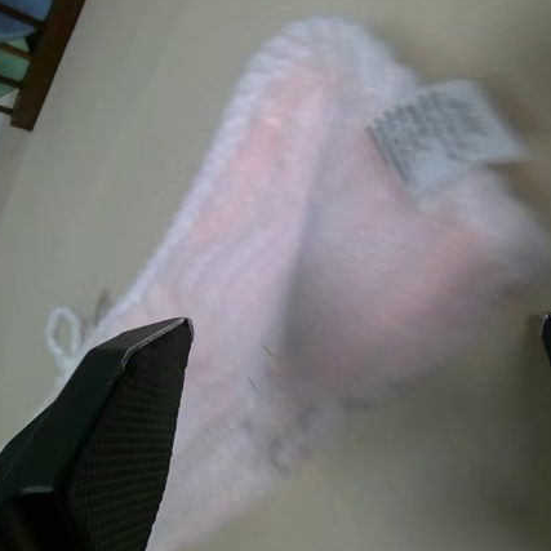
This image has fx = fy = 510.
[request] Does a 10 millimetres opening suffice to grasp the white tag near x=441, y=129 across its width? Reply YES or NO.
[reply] NO.
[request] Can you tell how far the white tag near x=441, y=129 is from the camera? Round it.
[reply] 10 centimetres.
